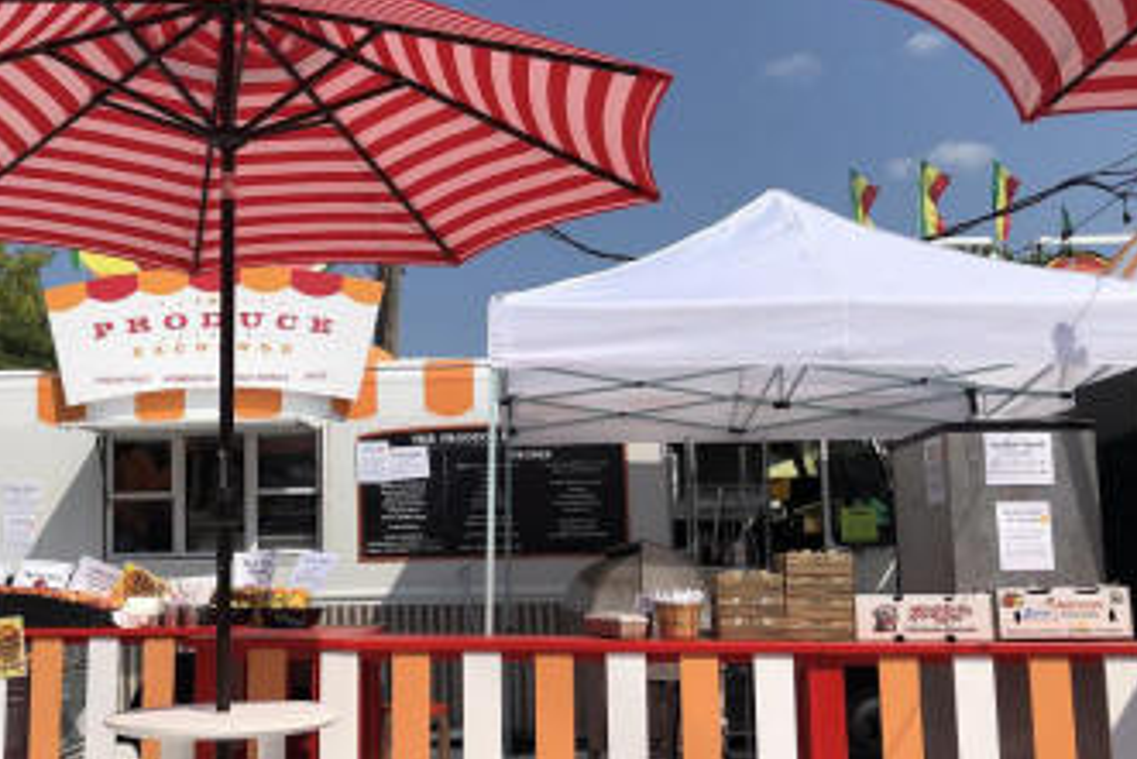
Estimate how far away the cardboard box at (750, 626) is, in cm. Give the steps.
Edges: (716, 627), (783, 628)
Real size ≈ 22.1 cm
Size in pixels = √((783 − 716)² + (628 − 627)²) = 67 px
Focal length ≈ 1140 px
Distance from the camera = focal length × real size ÷ size in pixels = 1140 × 22.1 ÷ 67 = 376.0 cm
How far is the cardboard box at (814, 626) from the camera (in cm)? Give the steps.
Edges: (774, 630), (854, 628)
Real size ≈ 26.1 cm
Size in pixels = √((854 − 774)² + (630 − 628)²) = 80 px
Distance from the camera = focal length × real size ÷ size in pixels = 1140 × 26.1 ÷ 80 = 371.9 cm
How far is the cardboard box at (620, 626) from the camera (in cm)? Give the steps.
Edges: (582, 623), (649, 627)
Real size ≈ 22.2 cm
Size in pixels = √((649 − 582)² + (627 − 623)²) = 67 px
Distance from the camera = focal length × real size ÷ size in pixels = 1140 × 22.2 ÷ 67 = 377.7 cm
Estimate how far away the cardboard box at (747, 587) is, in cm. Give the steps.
Edges: (711, 586), (783, 586)
Real size ≈ 24.0 cm
Size in pixels = 783 − 711 = 72 px
Distance from the camera = focal length × real size ÷ size in pixels = 1140 × 24.0 ÷ 72 = 380.0 cm
